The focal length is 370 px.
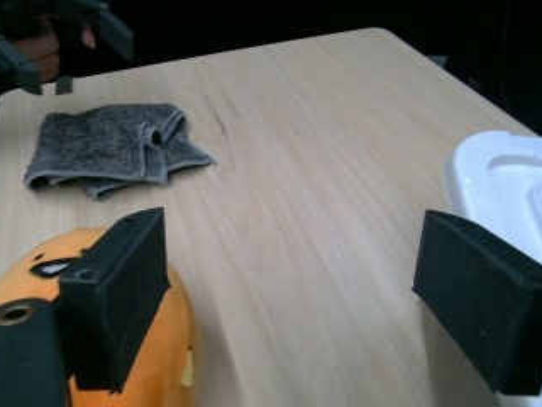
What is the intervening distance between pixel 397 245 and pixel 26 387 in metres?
0.31

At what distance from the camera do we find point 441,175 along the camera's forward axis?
15.20 inches

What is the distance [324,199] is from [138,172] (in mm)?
184

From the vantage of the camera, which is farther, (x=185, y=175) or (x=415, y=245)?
(x=185, y=175)

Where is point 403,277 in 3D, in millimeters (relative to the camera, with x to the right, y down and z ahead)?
(107, 60, 302)

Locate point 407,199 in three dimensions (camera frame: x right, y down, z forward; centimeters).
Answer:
(13.2, -0.4, 36.2)

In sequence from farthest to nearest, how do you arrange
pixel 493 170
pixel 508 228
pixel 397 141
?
1. pixel 397 141
2. pixel 493 170
3. pixel 508 228

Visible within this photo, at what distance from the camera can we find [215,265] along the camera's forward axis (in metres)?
0.31

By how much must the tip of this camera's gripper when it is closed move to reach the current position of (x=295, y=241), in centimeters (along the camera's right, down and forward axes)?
(1.7, 2.7, 21.2)

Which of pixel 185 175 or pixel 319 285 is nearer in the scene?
pixel 319 285

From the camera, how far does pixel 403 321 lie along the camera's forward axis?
277 mm

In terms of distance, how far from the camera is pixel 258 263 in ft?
1.01

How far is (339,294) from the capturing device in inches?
11.45

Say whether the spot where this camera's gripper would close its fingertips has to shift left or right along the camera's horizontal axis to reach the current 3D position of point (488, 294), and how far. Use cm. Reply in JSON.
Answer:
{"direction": "right", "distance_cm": 4.0}

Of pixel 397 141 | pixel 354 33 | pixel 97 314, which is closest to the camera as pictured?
pixel 97 314

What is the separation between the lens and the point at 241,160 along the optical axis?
0.40 m

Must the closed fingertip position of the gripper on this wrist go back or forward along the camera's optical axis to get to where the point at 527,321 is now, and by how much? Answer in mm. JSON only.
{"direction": "back", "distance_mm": 45}

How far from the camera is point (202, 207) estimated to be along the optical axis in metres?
0.35

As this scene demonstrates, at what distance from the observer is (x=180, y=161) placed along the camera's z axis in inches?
14.42

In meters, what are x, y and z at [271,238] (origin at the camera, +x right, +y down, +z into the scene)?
(0.000, 0.031, 0.327)

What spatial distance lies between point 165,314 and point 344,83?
0.42 metres

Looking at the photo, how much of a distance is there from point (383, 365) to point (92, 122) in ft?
1.12

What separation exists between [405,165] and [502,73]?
141.0cm

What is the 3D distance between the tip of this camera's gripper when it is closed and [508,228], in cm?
11.8

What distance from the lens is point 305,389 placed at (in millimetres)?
243

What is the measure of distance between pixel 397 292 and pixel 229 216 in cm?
15.8

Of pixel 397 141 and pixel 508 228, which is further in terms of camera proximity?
pixel 397 141
